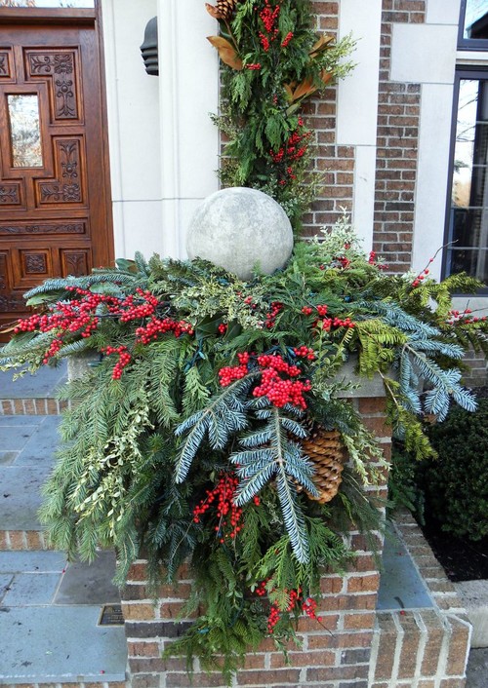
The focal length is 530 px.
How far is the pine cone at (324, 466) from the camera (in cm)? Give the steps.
Endpoints: (320, 428), (329, 502)
Actual span ≈ 21.0 cm
Span in pixels = √((329 − 320)² + (502 − 428)²) = 75 px
Distance = focal length × actual span ÷ span in pixels = 530 × 21.0 ÷ 75 = 148.4 cm
